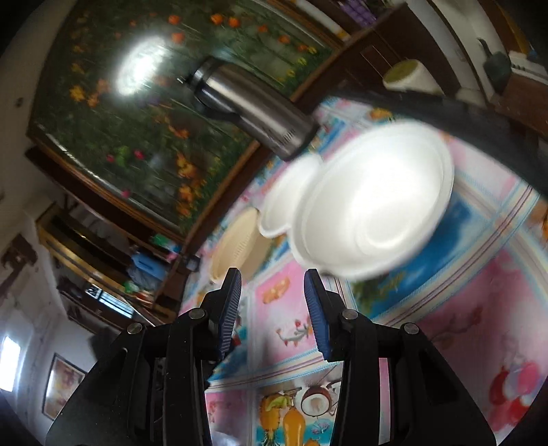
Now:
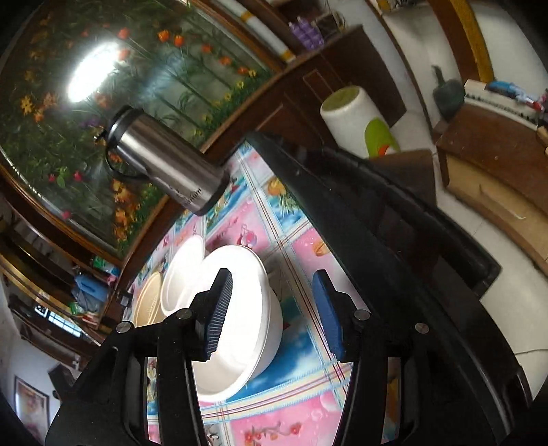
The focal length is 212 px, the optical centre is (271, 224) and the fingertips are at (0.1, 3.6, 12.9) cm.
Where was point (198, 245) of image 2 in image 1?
[310, 160]
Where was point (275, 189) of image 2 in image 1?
[380, 113]
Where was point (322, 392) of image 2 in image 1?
[496, 252]
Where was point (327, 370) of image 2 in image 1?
[494, 226]
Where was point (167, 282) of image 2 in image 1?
[267, 208]
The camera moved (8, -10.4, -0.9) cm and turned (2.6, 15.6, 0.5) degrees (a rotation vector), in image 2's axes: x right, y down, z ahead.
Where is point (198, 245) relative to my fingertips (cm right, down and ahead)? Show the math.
In image 1: (310, 160)
Lens distortion: small
Corrected for the turn = (310, 160) rotated by (-2.6, -15.6, -0.5) degrees = (251, 171)
Shift in y = 171 - 245 = -74 px
Pixels from centre = 171 - 224 = -53 px
Depth = (focal length × move down - pixels from centre × move ahead) / shift = (212 × (-10.4) - (-53) × (-0.9)) / (-74) = (-2204.8 - 47.7) / (-74) = -2252.5 / (-74) = 30.4 cm
Right of the camera ≈ -10.9 cm
Down from the camera ≈ 3.1 cm
From the fingertips = (right, down, depth) - fingertips = (-10.9, 3.1, 30.4) - (0.1, 3.6, 12.9) = (-11.0, -0.5, 17.5) cm
Between the fingers? no
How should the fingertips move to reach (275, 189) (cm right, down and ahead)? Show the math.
In image 1: (380, 113)
Lens distortion: too large to triangulate
Depth ≈ 31.4 cm
Right of the camera ≈ 0.7 cm
Down from the camera ≈ -5.3 cm
From the fingertips = (right, down, depth) - fingertips = (0.7, -5.3, 31.4) - (0.1, 3.6, 12.9) = (0.6, -8.9, 18.5) cm
Between the fingers? no
